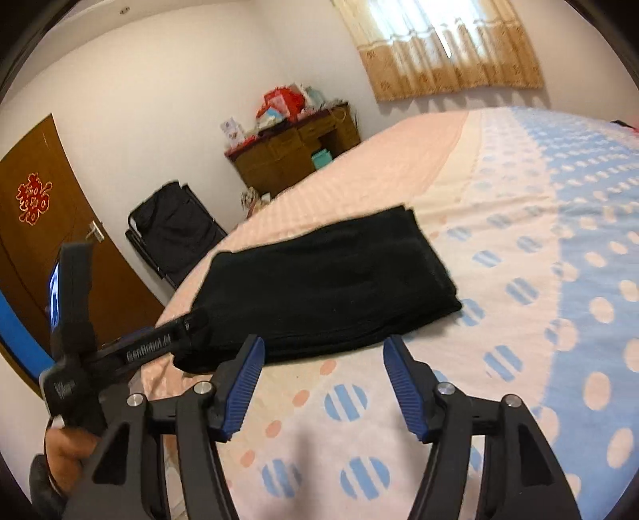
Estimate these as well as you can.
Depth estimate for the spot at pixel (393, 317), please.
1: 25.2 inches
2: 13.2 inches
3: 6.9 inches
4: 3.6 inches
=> 3
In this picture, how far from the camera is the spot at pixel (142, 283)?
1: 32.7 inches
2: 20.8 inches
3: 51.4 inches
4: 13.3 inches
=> 3
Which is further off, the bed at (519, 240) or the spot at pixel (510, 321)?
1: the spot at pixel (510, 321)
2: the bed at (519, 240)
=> 2
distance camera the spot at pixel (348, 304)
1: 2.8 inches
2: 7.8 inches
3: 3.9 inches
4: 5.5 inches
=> 2
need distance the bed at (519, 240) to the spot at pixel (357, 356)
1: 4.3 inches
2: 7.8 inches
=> 2
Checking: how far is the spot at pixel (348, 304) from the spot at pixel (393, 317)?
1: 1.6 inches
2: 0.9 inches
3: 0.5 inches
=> 1
